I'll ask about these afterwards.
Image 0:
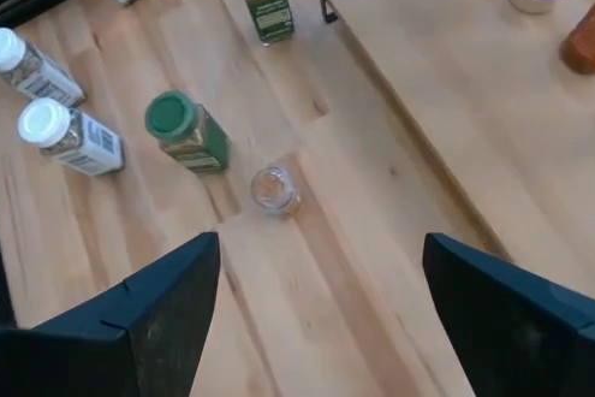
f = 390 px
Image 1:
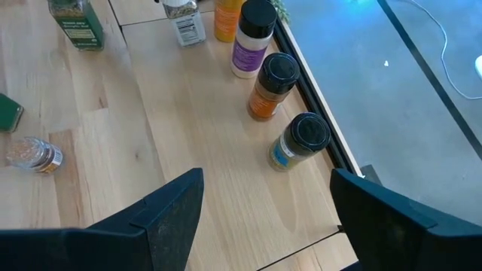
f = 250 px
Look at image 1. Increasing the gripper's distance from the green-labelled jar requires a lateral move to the right.
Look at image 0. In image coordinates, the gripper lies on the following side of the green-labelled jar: right.
